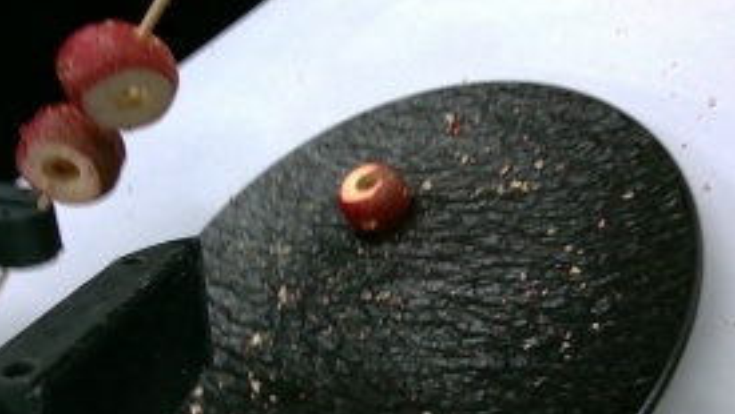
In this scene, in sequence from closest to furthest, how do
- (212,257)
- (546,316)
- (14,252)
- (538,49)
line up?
1. (546,316)
2. (14,252)
3. (212,257)
4. (538,49)

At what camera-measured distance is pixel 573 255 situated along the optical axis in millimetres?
184

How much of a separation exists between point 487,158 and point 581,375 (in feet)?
0.358

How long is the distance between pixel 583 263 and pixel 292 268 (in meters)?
0.122

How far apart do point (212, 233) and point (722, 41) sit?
247 mm

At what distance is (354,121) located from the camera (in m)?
0.291

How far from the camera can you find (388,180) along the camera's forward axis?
0.777ft

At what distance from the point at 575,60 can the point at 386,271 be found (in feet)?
0.496

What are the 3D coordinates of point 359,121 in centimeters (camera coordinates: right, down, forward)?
(-0.3, -4.2, 28.9)

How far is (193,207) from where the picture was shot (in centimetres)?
35.1

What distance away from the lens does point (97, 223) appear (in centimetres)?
39.4

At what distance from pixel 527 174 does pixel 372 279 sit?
0.072m

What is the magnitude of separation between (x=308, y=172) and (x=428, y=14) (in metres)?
0.182

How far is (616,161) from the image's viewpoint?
0.644 ft

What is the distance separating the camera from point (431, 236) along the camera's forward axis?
0.741 feet

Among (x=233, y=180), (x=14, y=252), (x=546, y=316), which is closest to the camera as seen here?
(x=546, y=316)

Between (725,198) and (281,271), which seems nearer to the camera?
(725,198)

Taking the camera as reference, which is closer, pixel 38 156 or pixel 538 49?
pixel 38 156

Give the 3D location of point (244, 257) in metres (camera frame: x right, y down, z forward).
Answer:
(-0.053, 0.022, 0.262)

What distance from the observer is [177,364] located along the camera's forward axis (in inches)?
3.31

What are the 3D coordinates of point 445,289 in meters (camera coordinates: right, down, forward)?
(0.028, 0.029, 0.204)

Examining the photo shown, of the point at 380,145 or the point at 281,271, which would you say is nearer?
the point at 281,271

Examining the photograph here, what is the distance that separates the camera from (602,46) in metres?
0.282
